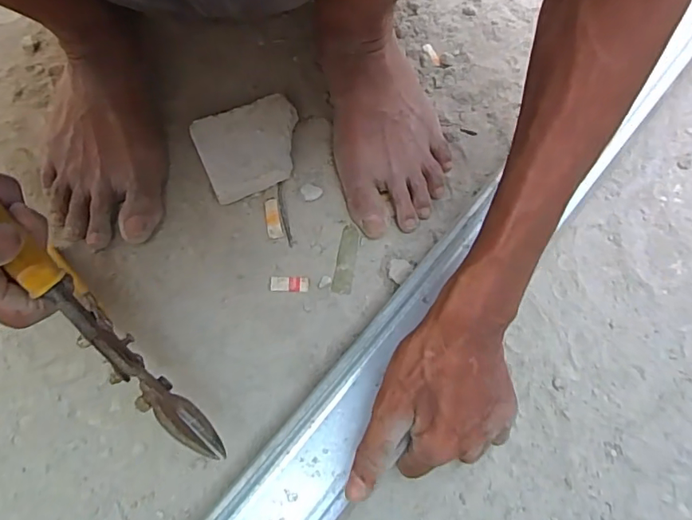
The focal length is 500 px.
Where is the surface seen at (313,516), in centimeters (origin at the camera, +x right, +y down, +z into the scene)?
(-2.3, 17.9, 35.1)

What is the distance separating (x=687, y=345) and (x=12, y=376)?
530 millimetres

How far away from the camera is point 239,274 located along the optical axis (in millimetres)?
415

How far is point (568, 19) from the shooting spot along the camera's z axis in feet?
0.902

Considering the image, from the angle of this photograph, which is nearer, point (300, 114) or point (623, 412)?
point (623, 412)

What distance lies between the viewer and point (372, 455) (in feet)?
1.029

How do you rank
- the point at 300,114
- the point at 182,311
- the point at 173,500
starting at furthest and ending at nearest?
the point at 300,114, the point at 182,311, the point at 173,500

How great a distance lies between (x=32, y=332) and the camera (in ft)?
1.292

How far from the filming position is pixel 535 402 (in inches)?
15.43

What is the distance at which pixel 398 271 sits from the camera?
16.22 inches

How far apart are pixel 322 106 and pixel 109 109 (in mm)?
176

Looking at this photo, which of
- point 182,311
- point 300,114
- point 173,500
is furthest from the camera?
point 300,114

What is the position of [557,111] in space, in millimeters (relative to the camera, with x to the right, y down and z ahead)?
(116, -82, 277)

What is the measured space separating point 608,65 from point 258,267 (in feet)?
0.922

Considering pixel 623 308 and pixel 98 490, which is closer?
pixel 98 490

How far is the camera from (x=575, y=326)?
0.410 meters

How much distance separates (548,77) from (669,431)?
28.9 cm

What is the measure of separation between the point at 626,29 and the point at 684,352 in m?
0.274

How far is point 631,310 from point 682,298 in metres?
0.046

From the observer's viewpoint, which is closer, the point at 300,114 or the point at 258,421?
the point at 258,421

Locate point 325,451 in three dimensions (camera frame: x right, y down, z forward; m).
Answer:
(-0.015, 0.140, 0.366)

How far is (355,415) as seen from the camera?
375 millimetres

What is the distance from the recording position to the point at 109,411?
38.0cm
